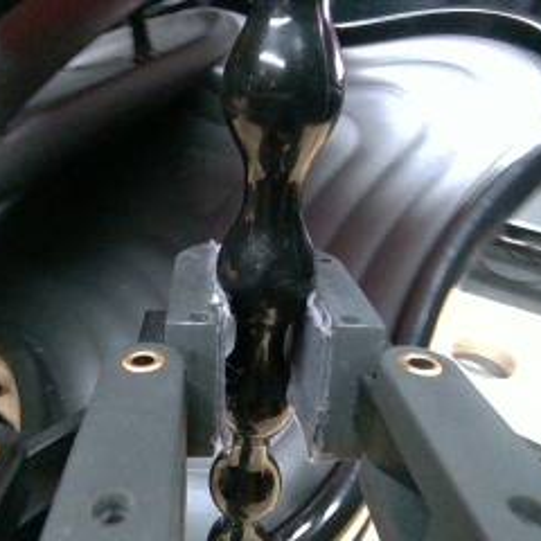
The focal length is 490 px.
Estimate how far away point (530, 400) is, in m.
0.337
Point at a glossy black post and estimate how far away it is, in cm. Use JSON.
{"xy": [282, 98], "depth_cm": 7.4}
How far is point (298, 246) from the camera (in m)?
0.088
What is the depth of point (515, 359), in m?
0.372
